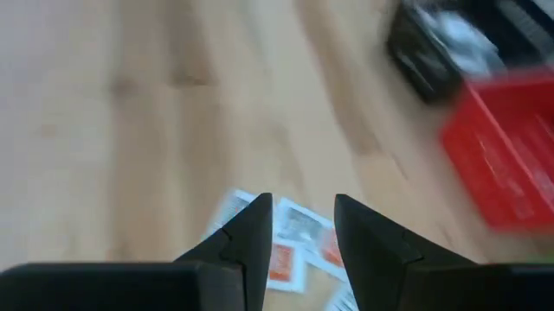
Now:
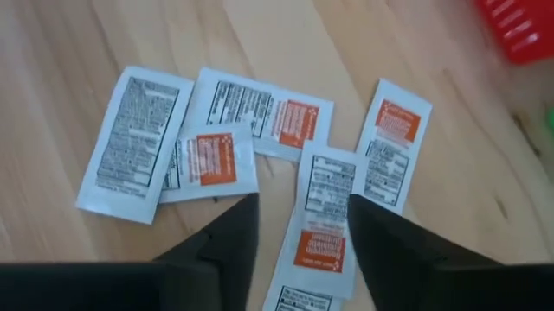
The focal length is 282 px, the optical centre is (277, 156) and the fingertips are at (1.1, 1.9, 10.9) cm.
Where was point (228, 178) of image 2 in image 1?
[286, 278]
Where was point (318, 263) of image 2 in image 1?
out of view
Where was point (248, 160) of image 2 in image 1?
[301, 267]
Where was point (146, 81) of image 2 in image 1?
[244, 201]
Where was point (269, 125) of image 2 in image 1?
[318, 245]
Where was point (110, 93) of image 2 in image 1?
[220, 205]
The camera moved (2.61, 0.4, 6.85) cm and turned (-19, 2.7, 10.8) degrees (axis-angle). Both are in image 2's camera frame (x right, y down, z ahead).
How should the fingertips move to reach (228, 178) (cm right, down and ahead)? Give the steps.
Same point in image 1: (286, 278)
Lens distortion: small
Corrected for the turn = (286, 278) rotated by (19, -2.7, -10.8) degrees = (285, 176)
Disparity in x = 285 - 228 = 57 px
Pixels from centre = 285 - 277 = 8 px
Depth = (focal length · move right - pixels from centre · move ahead) / disparity = (282 · 2.61 - 8 · 6.85) / 57 = (736.02 - 54.8) / 57 = 681.22 / 57 = 12.0 cm
Right of the camera = (x - centre x) · depth / focal length = (228 - 277) · 12.0 / 282 = -2.1 cm
Down from the camera = (y - centre y) · depth / focal length = (178 - 156) · 12.0 / 282 = 0.9 cm
Offset = (right, down, depth) - fingertips = (-2.1, 0.9, 12.0) - (1.1, 1.9, 10.9) = (-3.2, -1.0, 1.1) cm
Would closing now pinch that exact spot? maybe
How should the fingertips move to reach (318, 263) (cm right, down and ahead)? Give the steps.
Same point in image 1: out of view, so can't triangulate
Estimated depth ≈ 12.1 cm
Right of the camera = (x - centre x) · depth / focal length = (318 - 277) · 12.1 / 282 = 1.8 cm
Down from the camera = (y - centre y) · depth / focal length = (263 - 156) · 12.1 / 282 = 4.6 cm
Offset = (right, down, depth) - fingertips = (1.8, 4.6, 12.1) - (1.1, 1.9, 10.9) = (0.7, 2.7, 1.2) cm
Would closing now pinch that exact spot? no
